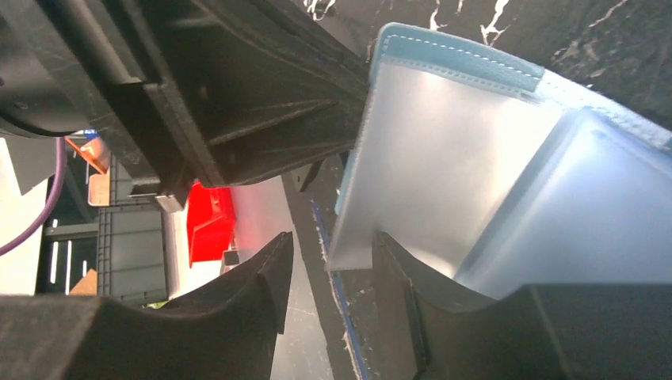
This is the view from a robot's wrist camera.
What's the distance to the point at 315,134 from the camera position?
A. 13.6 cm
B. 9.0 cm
A
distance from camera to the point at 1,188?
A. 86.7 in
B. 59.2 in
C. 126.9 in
A
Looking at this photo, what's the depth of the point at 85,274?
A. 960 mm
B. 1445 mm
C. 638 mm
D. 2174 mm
D
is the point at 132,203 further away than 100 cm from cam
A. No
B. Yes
B
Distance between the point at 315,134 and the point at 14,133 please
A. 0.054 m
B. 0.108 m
B
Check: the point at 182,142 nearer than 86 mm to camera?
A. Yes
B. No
B
